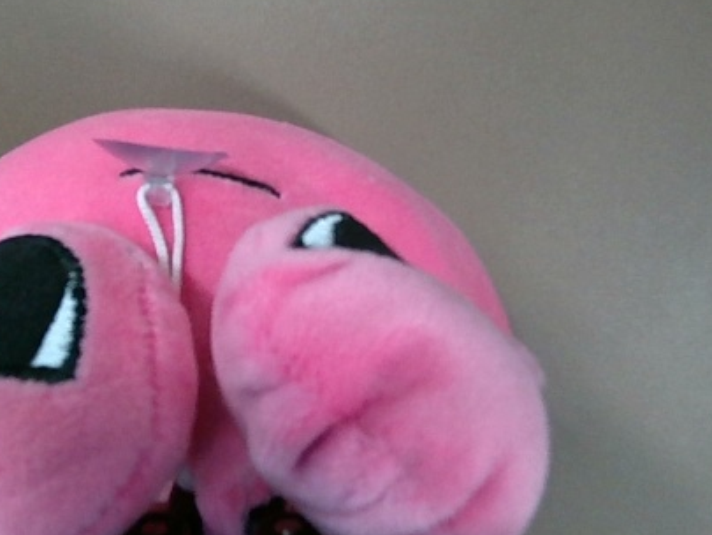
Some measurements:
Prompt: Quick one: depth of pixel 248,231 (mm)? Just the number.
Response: 174

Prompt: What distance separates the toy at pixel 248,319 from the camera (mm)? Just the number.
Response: 148

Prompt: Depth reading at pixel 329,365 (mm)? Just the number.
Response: 140

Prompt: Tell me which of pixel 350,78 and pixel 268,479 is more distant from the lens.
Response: pixel 350,78

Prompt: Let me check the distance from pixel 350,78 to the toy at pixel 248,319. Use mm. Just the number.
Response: 124

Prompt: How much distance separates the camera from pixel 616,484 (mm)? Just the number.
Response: 284

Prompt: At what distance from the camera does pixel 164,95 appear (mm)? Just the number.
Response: 240

